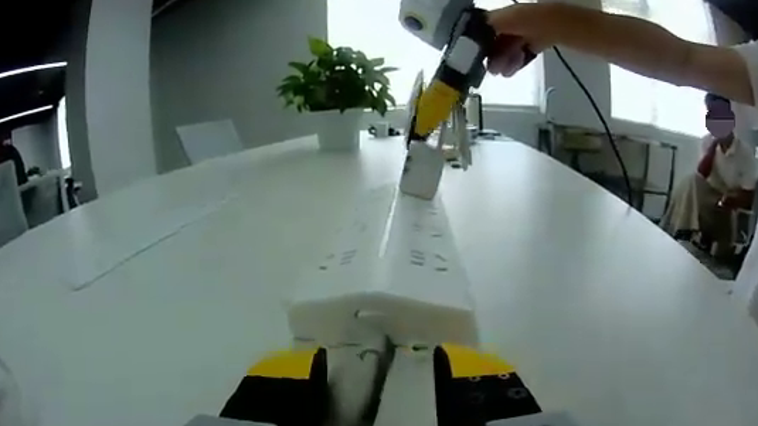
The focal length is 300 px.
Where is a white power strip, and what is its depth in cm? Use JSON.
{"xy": [390, 276], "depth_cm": 13.6}
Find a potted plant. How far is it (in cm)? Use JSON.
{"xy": [342, 82], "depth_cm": 88.0}
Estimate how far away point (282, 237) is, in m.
0.27
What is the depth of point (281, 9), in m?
2.21
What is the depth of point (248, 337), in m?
0.14
